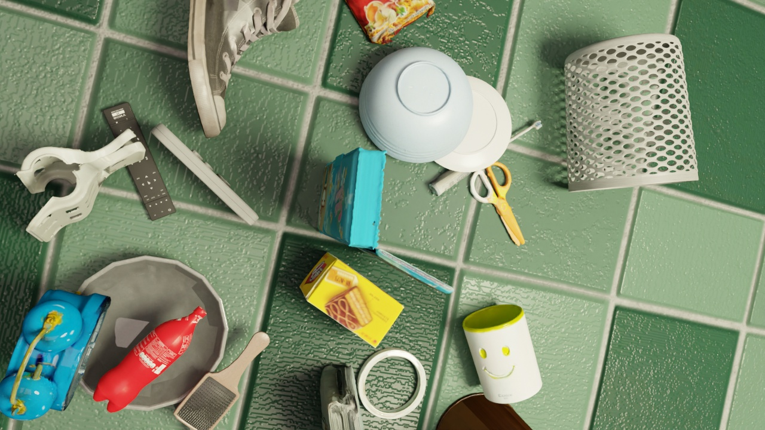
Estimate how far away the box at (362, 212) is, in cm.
60.6
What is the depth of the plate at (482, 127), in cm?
73.3
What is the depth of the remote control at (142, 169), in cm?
64.9
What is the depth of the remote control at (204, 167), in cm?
63.7
